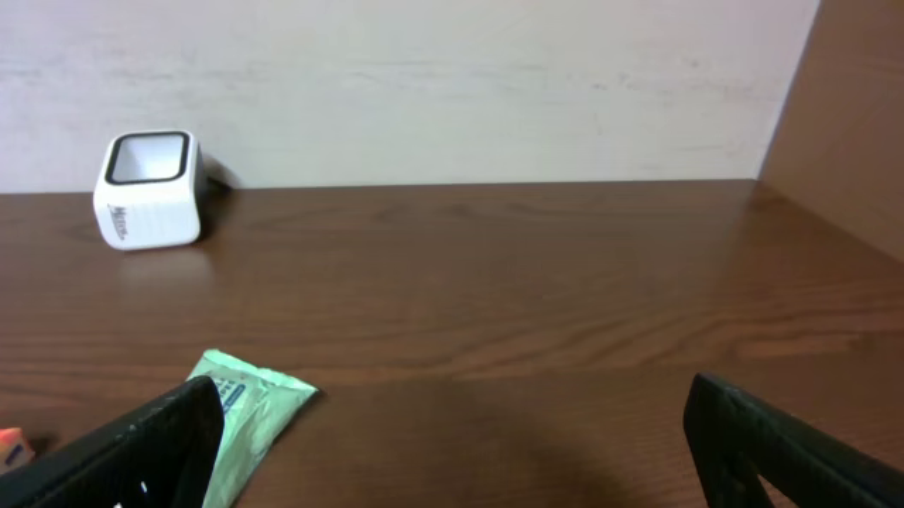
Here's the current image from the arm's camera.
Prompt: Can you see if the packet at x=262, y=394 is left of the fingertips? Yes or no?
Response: Yes.

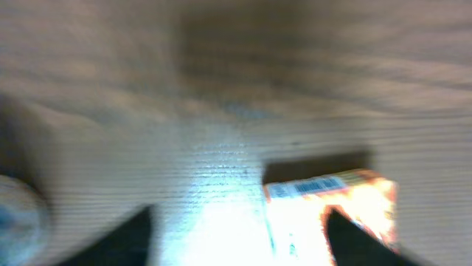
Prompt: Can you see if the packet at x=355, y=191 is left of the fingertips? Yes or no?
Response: No.

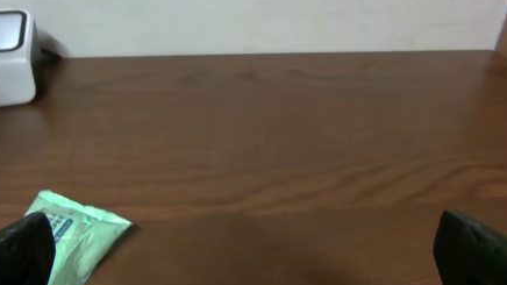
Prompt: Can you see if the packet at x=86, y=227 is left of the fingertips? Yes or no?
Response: Yes.

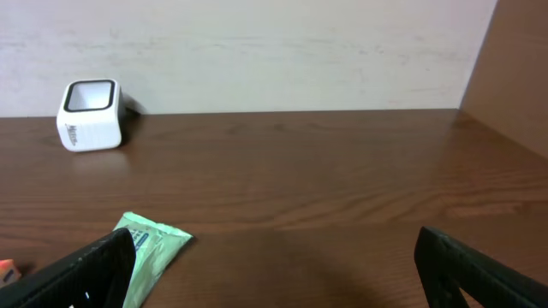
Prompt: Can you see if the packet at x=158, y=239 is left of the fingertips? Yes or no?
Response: Yes.

